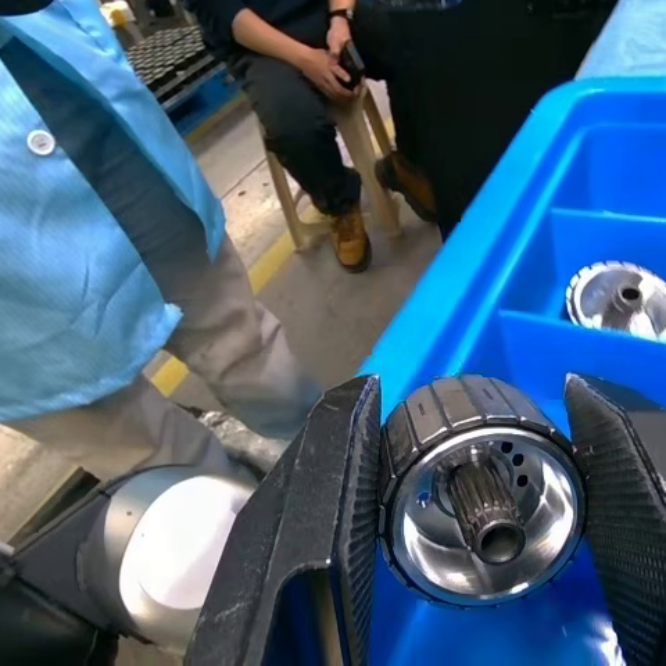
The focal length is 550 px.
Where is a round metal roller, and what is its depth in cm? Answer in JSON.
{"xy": [482, 498], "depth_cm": 7.9}
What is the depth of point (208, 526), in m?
0.311
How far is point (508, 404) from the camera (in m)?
0.088
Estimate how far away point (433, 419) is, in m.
0.087
